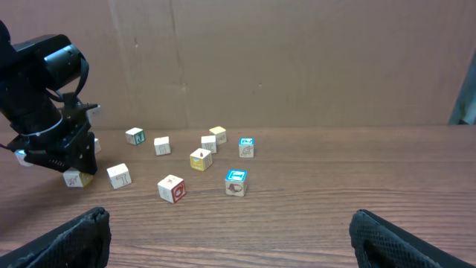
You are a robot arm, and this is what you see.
<question>If an ultrasonic sensor beside the lens pinged both, which echo would return last: the green-faced cube at x=134, y=134 or the bee cube at x=235, y=179? Return JSON.</question>
<answer>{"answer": "the green-faced cube"}</answer>
<question>If a robot cleared objects in order of distance from the camera, nearest first, would the green-faced cube at x=134, y=134 be cleared before the wooden cube at x=171, y=185? Return JSON.</question>
<answer>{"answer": "no"}</answer>
<question>From the camera's view, which side of the green-faced cube at x=134, y=134 faces away from the bee cube at x=235, y=179, right or left, so a sideways reach there won't hit the bee cube at x=235, y=179? Return JSON.</question>
<answer>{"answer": "left"}</answer>
<question>To grab the bee cube at x=235, y=179 from the side while staying clear of the green-faced cube at x=134, y=134, approach from its left or right side, camera's view? Return JSON.</question>
<answer>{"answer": "right"}</answer>
<question>If this photo were flipped upside down, would the bee cube at x=235, y=179 appear below the green-faced cube at x=134, y=134? Return JSON.</question>
<answer>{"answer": "no"}</answer>
<question>With y measured upward from the image's bottom edge, which of the wooden cube at x=171, y=185 or the green-faced cube at x=134, y=134 comes first when sorting by y descending? Return JSON.</question>
<answer>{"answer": "the green-faced cube"}</answer>
